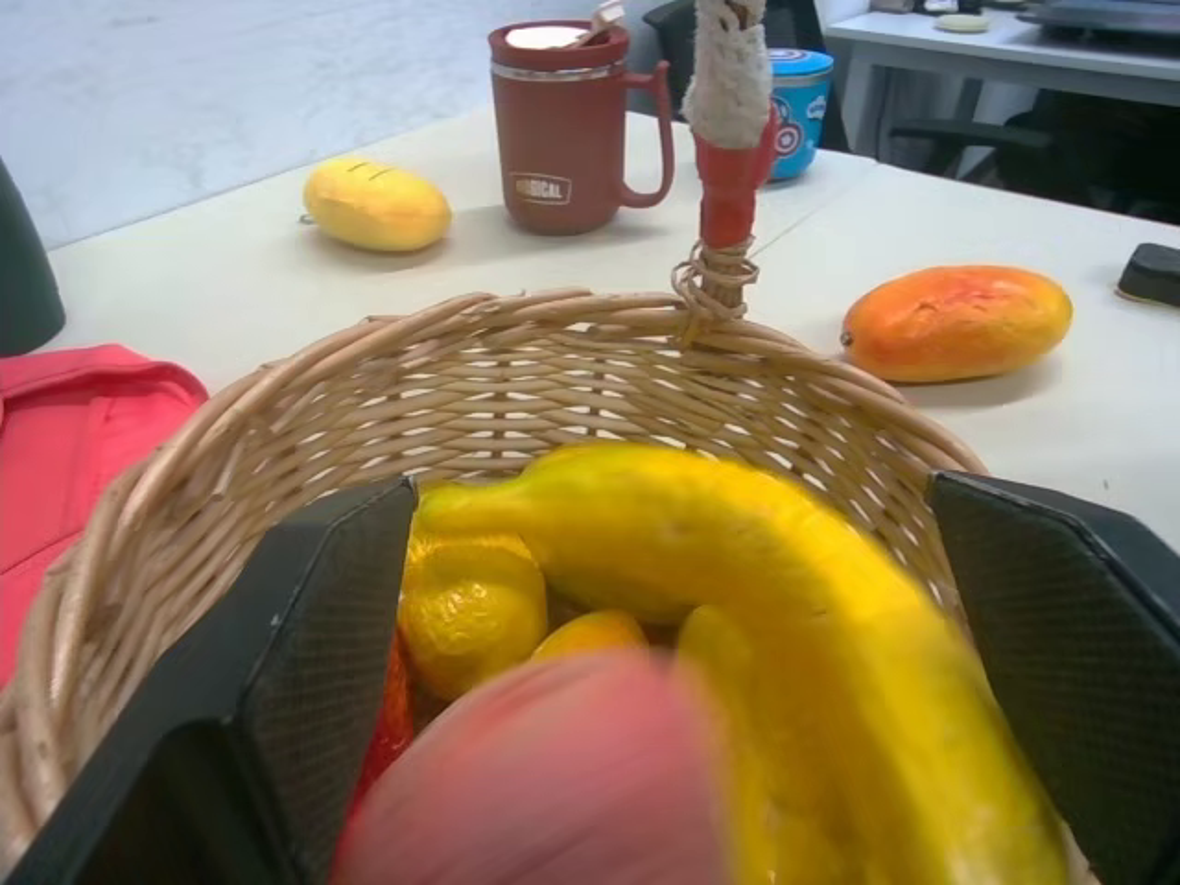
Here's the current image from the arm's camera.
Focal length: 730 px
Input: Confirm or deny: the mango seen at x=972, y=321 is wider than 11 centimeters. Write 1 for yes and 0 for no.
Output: 0
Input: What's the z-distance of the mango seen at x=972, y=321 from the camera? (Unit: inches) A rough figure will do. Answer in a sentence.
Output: The mango seen at x=972, y=321 lies at roughly 13 inches from the camera.
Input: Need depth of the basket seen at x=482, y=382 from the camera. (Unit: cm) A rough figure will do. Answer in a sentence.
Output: Seen from the camera, the basket seen at x=482, y=382 lies at a depth of 24 centimeters.
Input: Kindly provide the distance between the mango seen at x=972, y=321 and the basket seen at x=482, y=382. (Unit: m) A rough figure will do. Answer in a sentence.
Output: The straight-line distance between the mango seen at x=972, y=321 and the basket seen at x=482, y=382 is 0.24 meters.
